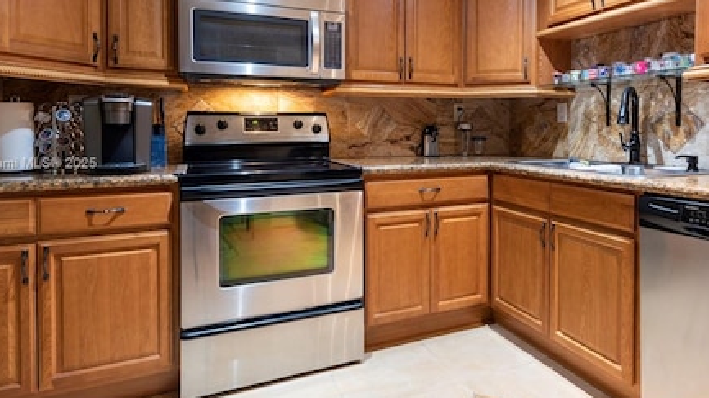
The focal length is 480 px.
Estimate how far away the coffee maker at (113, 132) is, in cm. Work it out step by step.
Edges: (117, 94), (117, 171)
Real size ≈ 33.5 cm
Size in the image = 171 - 94 = 77 px
Depth = focal length × real size / size in the image = 480 × 33.5 / 77 = 208.8 cm
